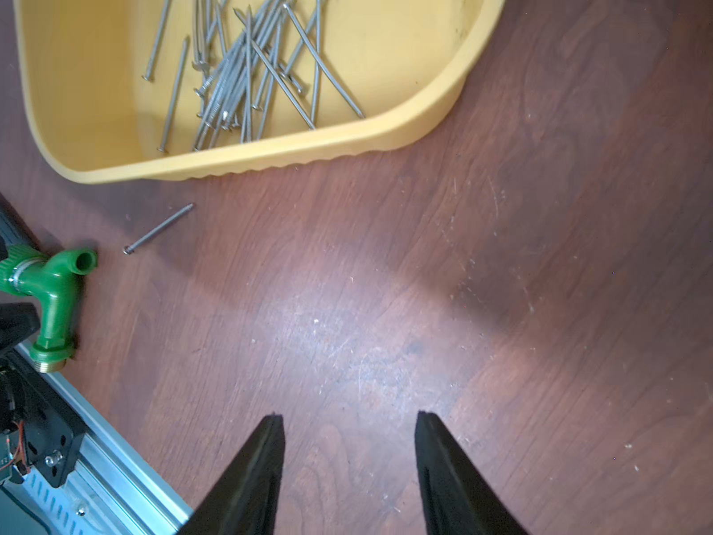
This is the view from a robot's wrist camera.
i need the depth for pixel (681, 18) Pixel (681, 18) sits about 0.127 meters away.
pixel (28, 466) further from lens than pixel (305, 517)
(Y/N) Y.
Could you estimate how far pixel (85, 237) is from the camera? Maybe 0.251 meters.
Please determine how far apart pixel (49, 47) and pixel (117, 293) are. 0.160 meters or so.
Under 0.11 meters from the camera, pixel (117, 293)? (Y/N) N.
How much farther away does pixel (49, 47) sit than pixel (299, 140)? Looks like 0.054 meters.
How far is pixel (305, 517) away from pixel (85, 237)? Roughly 0.271 meters in a straight line.
